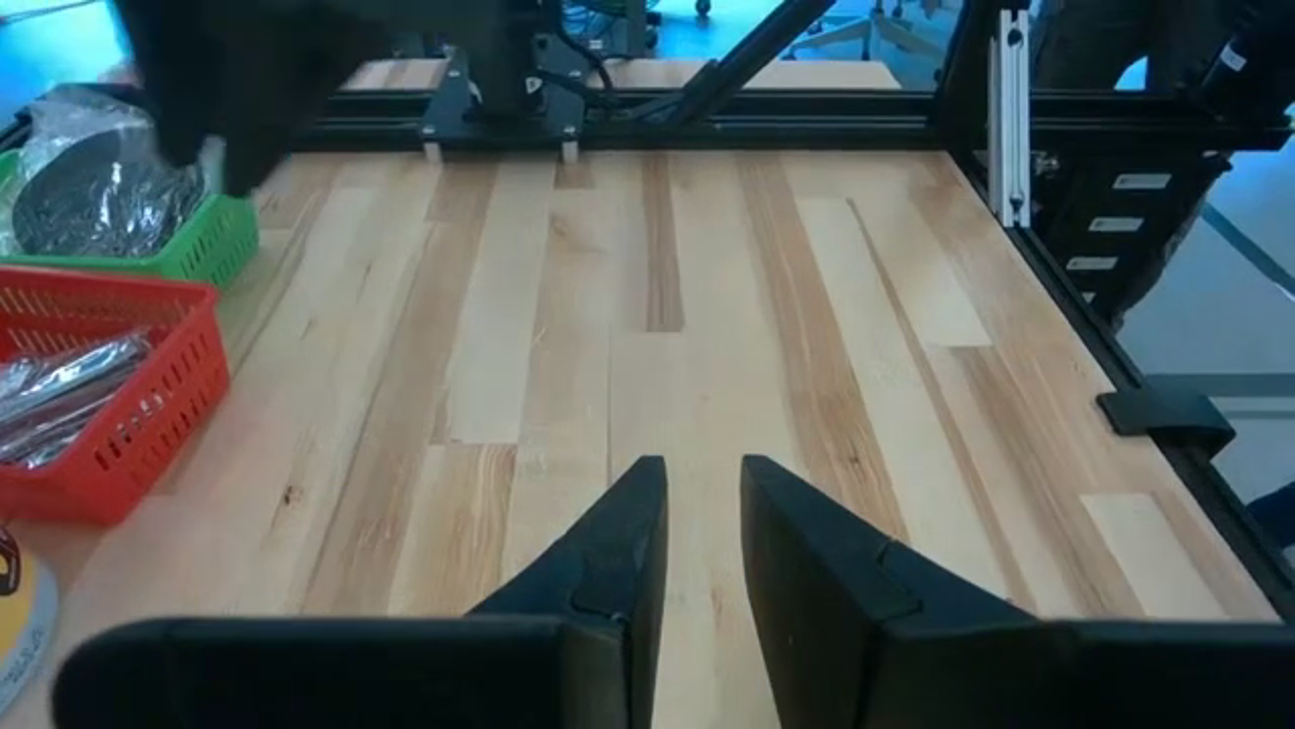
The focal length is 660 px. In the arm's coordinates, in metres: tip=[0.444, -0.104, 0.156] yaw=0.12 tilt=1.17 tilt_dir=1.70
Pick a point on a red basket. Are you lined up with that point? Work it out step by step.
Red basket: pixel (65, 310)
Going straight down, the gripper lands: below the picture
Error right in the picture ≈ -0.311 m
Error up in the picture ≈ 0.194 m
Picture right, in the arm's axes = (cos(yaw), sin(yaw)) = (cos(0.12), sin(0.12)) = (0.993, 0.120)
Picture up, in the arm's axes = (-sin(yaw), cos(yaw)) = (-0.120, 0.993)
Move = error right × picture right + error up × picture up = -0.311 × (0.993, 0.120) + 0.194 × (-0.120, 0.993) = (-0.332, 0.155) m
Goal = tip + move = (0.444, -0.104) + (-0.332, 0.155) = (0.112, 0.051) m
Distance to move = √((-0.332)² + 0.155²) = 0.366 m
Lined up (within 0.02 m)? 0.366 ≥ 0.02, so no
